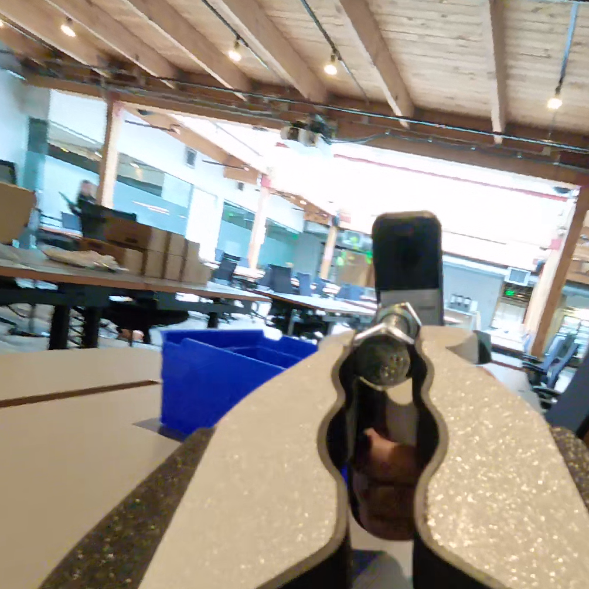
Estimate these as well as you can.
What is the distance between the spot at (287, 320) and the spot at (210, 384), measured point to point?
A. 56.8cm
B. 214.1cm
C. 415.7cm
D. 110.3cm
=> C. 415.7cm
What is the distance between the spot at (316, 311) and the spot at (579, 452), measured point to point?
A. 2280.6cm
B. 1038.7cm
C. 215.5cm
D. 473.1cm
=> D. 473.1cm
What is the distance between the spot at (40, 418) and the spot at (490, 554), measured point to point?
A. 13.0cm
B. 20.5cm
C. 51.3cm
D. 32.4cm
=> C. 51.3cm
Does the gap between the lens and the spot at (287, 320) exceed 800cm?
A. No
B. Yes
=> A. No
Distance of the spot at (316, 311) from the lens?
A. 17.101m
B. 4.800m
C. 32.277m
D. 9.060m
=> B. 4.800m
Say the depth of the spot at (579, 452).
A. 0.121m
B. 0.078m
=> B. 0.078m
